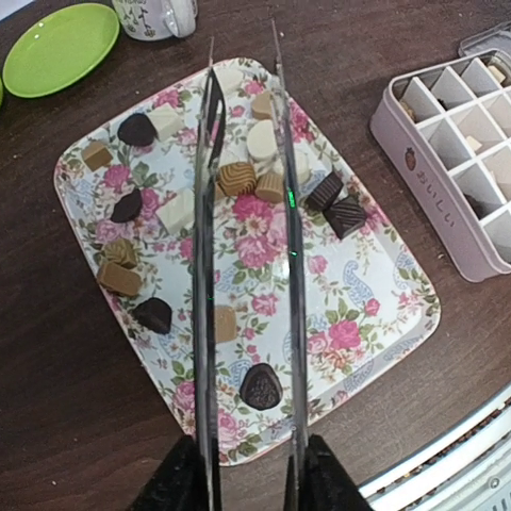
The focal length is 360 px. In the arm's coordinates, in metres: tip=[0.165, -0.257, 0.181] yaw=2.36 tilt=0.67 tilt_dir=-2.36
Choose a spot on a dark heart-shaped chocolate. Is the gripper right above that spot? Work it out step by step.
Dark heart-shaped chocolate: pixel (260, 389)
Where the gripper would land: (249, 394)
Offset right in the picture ≈ 0.008 m
Offset up in the picture ≈ 0.004 m
Picture right, in the arm's axes = (cos(yaw), sin(yaw)) = (cos(2.36), sin(2.36)) = (-0.710, 0.704)
Picture up, in the arm's axes = (-sin(yaw), cos(yaw)) = (-0.704, -0.710)
Move = offset right × picture right + offset up × picture up = 0.008 × (-0.710, 0.704) + 0.004 × (-0.704, -0.710) = (-0.008, 0.003) m
New position = tip + move = (0.165, -0.257) + (-0.008, 0.003) = (0.157, -0.254) m
Distance to move = √((-0.008)² + 0.003²) = 0.009 m
Lined up (within 0.02 m)? 0.009 < 0.02, so yes
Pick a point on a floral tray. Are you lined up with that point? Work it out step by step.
Floral tray: pixel (373, 308)
Where the gripper would land: (249, 394)
Offset right in the picture ≈ 0.095 m
Offset up in the picture ≈ 0.060 m
Picture right, in the arm's axes = (cos(yaw), sin(yaw)) = (cos(2.36), sin(2.36)) = (-0.710, 0.704)
Picture up, in the arm's axes = (-sin(yaw), cos(yaw)) = (-0.704, -0.710)
Move = offset right × picture right + offset up × picture up = 0.095 × (-0.710, 0.704) + 0.060 × (-0.704, -0.710) = (-0.110, 0.024) m
New position = tip + move = (0.165, -0.257) + (-0.110, 0.024) = (0.055, -0.233) m
Distance to move = √((-0.110)² + 0.024²) = 0.113 m
Lined up (within 0.02 m)? 0.113 ≥ 0.02, so no
